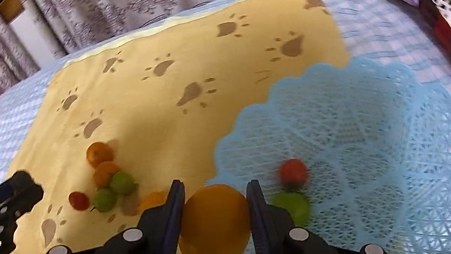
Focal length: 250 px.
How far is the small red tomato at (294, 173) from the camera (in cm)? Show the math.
Physical size ≈ 2.5 cm
Edge pixels: (279, 178), (307, 169)
Size in pixels = sqrt((307 - 279)^2 + (178 - 169)^2) = 29 px
Depth = focal length * physical size / size in pixels = 250 * 2.5 / 29 = 21.6 cm
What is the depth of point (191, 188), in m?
0.25
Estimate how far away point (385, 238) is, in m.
0.14
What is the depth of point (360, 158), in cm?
19.1
